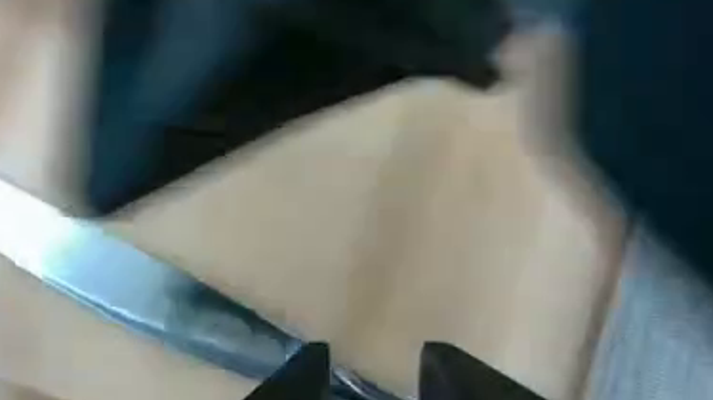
### How much distance separates the camera from the blade at pixel column 149, row 296 in centimeters? Roughly is fine. Answer in a sentence.
That's 16 cm.

### Depth to the silver knife at pixel column 88, row 275, please. [centimeters] Roughly is fine. Answer in a sentence.
The silver knife at pixel column 88, row 275 sits about 16 cm away.

### Find the real distance, not the image one, between the blade at pixel column 149, row 296 and the spot at column 483, row 328. [centimeters] Roughly is fine. Tell me briefly.
About 9 cm.

### The spot at column 267, row 340 is how far from the camera in centimeters? Roughly is fine. Tell me briefly.
Maybe 15 cm.

### What's the camera depth reading for the spot at column 151, row 261 in centimeters? Roughly is fine. Tell me briefly.
Close to 16 cm.

### please estimate depth for the spot at column 201, row 124
[centimeters] Roughly is fine. Tell me briefly.
About 10 cm.

### how much further back is the spot at column 20, row 275 compared to the spot at column 199, row 33
[centimeters] Roughly is fine. Tell me briefly.
7 cm behind.

